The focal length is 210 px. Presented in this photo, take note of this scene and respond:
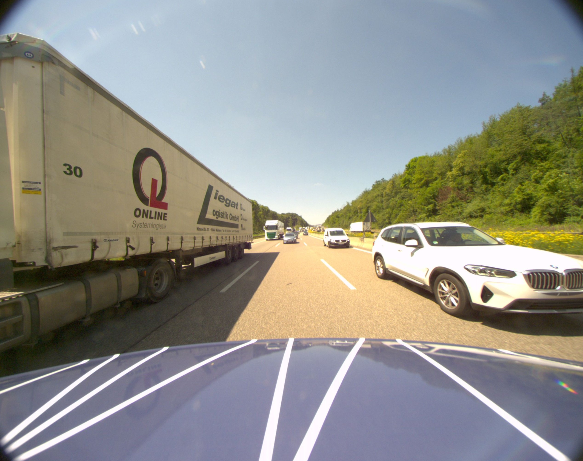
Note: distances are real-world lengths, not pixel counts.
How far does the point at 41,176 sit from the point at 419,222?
6604 centimetres

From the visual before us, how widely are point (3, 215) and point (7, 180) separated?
15.6 inches

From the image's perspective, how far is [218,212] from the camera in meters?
8.81

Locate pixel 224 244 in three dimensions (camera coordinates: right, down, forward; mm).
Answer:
(-3055, 633, 9451)

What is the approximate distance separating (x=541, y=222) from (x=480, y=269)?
120ft

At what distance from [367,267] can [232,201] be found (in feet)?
24.2

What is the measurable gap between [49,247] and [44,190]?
73 centimetres

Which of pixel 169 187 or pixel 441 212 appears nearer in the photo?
pixel 169 187

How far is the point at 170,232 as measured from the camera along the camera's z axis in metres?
5.31

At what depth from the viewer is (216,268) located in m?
10.1

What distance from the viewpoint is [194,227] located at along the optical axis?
261 inches

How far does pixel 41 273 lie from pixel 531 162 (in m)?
62.4

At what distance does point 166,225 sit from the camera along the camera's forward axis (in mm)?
5129

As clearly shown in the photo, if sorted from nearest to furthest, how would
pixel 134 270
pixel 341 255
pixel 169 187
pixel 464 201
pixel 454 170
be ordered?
1. pixel 134 270
2. pixel 169 187
3. pixel 341 255
4. pixel 464 201
5. pixel 454 170

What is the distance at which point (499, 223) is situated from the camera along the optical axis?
3263 cm

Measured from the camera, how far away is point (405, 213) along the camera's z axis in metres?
62.3

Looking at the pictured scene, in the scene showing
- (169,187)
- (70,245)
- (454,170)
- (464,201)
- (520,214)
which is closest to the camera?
(70,245)

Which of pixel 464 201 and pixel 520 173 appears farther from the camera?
pixel 464 201

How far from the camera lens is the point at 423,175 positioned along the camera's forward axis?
63.2 meters

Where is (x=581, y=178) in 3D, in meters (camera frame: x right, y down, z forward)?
(34.50, -6.17, 25.07)

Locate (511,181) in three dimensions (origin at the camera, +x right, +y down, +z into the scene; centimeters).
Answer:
(3889, -869, 3725)

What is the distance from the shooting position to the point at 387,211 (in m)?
75.2

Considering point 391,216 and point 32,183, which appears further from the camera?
point 391,216
